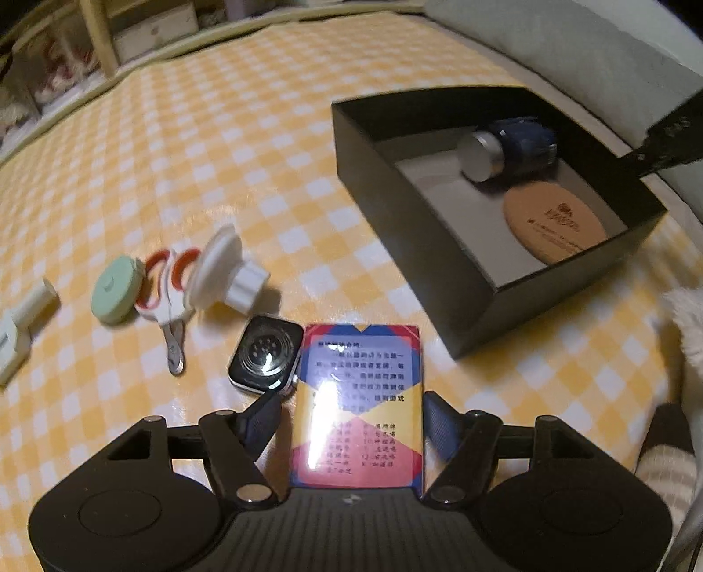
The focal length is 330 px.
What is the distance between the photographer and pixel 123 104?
12.13 inches

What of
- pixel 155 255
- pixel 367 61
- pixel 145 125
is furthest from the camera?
pixel 367 61

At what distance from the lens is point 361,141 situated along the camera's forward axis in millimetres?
169

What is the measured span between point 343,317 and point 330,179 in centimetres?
12.3

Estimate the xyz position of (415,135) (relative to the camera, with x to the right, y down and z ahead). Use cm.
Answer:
(5.3, -15.0, 23.2)

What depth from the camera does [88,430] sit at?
150 mm

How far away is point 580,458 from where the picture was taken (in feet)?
0.23

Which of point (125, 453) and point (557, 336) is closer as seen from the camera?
point (125, 453)

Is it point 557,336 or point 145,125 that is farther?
point 145,125

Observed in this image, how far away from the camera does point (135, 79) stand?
0.33 meters

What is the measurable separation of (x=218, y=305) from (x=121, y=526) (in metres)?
0.16

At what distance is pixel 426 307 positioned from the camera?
0.18 m

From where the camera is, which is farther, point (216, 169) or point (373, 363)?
point (216, 169)

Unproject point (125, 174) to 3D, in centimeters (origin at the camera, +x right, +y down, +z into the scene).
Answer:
(-22.7, -14.7, 24.9)

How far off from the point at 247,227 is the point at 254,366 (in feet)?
0.36

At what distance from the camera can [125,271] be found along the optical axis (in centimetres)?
18.3

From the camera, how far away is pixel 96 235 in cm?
22.0

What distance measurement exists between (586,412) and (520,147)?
0.19 metres

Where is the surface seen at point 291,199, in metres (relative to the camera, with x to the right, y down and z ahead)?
(-0.045, -0.092, 0.235)

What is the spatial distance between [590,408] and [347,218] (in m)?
0.20

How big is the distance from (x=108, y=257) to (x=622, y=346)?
392mm

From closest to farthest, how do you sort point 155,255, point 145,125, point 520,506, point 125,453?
point 520,506 → point 125,453 → point 155,255 → point 145,125

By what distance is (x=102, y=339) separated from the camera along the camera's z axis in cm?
18.0
